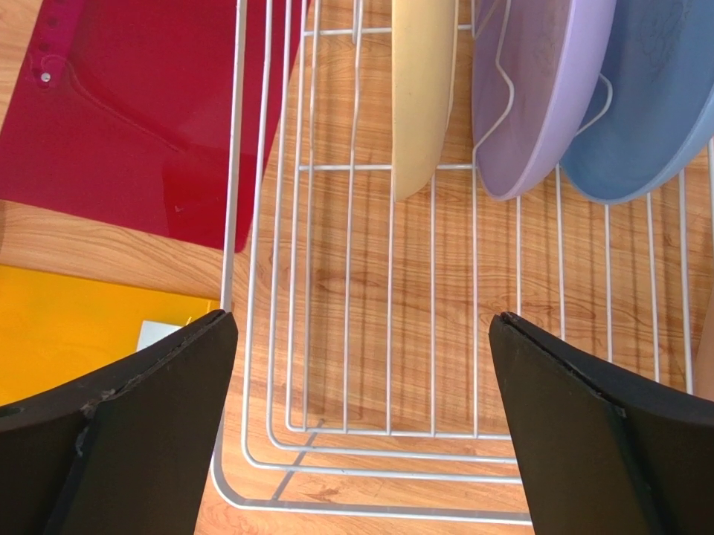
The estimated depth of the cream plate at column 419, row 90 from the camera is 202 mm.
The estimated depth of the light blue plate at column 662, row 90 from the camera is 233 mm.
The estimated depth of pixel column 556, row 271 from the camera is 353 mm.
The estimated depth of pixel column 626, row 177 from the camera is 255 mm.
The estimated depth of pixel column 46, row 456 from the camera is 63 mm.
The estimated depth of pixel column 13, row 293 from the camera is 406 mm.
